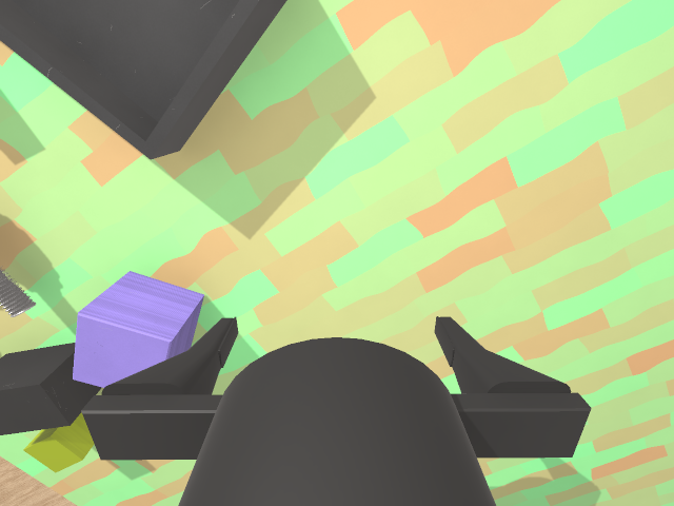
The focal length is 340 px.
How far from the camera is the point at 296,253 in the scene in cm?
23.6

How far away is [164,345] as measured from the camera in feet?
0.662

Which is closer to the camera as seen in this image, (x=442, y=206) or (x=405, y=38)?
(x=405, y=38)

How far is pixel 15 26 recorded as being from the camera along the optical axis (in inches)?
6.27

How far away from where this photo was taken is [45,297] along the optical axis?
9.96 inches

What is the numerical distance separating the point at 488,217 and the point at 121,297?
246 millimetres

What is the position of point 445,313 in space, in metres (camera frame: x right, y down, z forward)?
(0.083, 0.046, 0.256)

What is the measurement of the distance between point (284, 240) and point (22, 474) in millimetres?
2431

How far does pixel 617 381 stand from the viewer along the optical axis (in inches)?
11.11

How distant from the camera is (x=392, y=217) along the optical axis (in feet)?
0.738

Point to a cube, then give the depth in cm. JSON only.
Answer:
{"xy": [133, 328], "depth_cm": 19.9}

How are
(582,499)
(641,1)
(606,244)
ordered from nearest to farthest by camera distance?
(641,1) → (606,244) → (582,499)

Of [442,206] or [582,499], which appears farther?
[582,499]

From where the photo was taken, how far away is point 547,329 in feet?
0.857

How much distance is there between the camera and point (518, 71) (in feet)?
0.620

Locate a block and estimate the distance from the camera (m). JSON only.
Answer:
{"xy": [40, 390], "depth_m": 0.230}

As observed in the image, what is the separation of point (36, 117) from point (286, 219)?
160 millimetres

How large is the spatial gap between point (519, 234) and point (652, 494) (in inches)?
13.71

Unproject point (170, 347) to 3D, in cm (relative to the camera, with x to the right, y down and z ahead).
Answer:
(-10.1, 5.7, 20.3)
